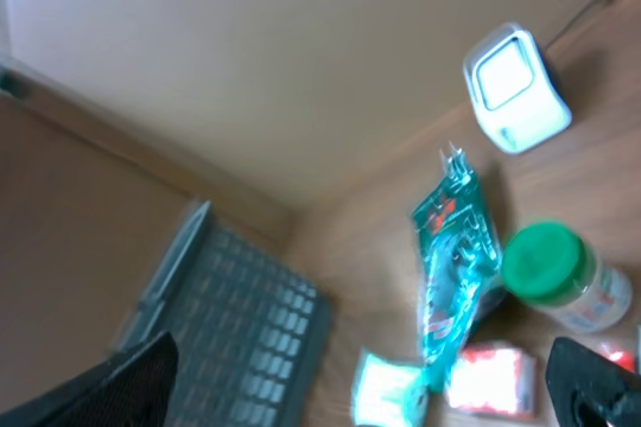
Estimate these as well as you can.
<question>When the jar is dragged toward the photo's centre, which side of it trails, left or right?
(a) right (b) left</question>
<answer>a</answer>
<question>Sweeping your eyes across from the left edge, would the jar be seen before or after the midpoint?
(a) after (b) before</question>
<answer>a</answer>
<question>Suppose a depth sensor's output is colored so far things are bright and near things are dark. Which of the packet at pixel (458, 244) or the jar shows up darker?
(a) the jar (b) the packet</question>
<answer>a</answer>
